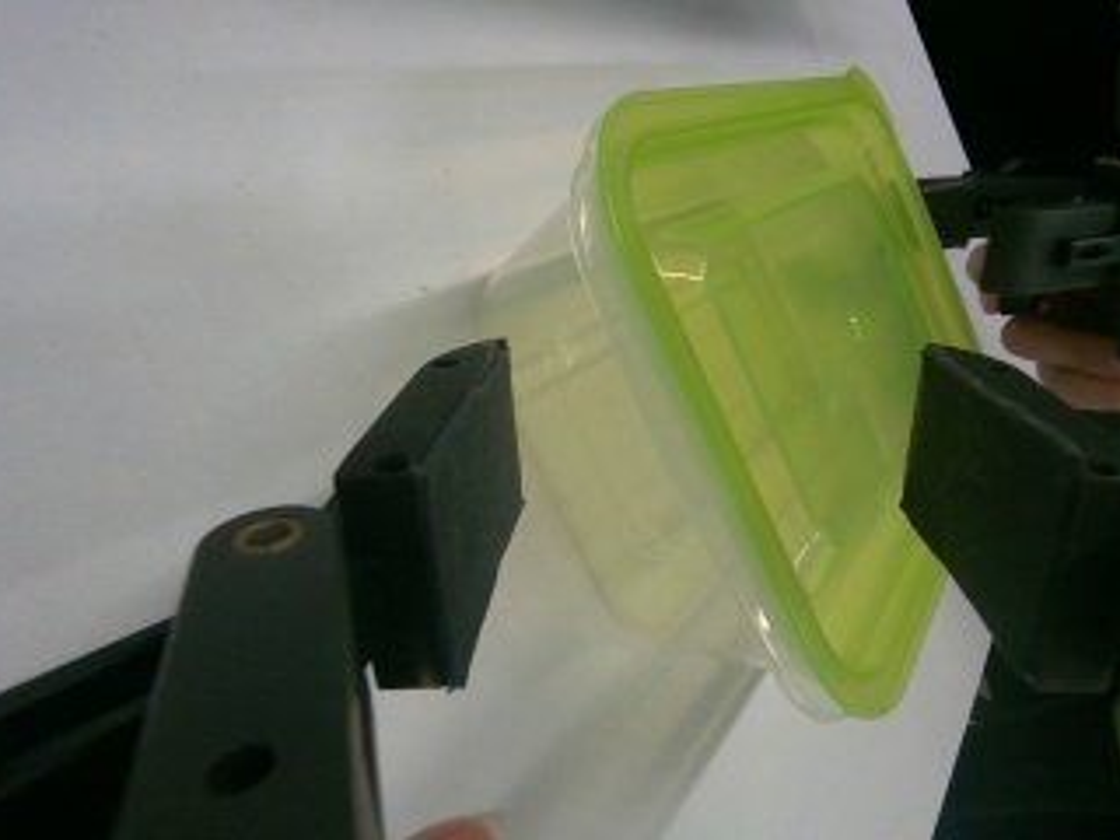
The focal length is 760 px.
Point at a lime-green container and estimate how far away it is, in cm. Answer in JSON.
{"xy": [684, 376], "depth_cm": 10.7}
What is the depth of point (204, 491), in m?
0.101
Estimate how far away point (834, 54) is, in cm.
35.9
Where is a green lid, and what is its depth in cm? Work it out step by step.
Pixel: (761, 201)
Endpoints: (716, 88), (923, 631)
Apparent size = √((923 − 716)² + (631 − 88)²) = 581 px
Real size ≈ 10.9 cm
Distance = focal length × real size ÷ apparent size = 760 × 10.9 ÷ 581 = 14.3 cm
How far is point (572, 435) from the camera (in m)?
0.151
